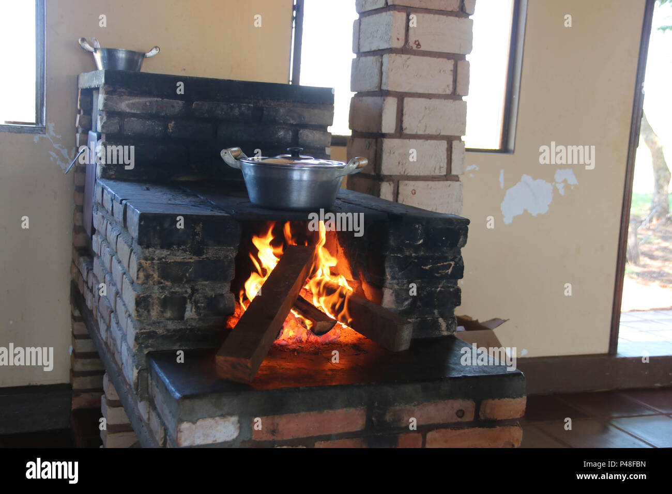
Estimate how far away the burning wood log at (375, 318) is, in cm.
188.4
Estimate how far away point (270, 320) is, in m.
1.72
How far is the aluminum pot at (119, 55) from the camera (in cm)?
277.0
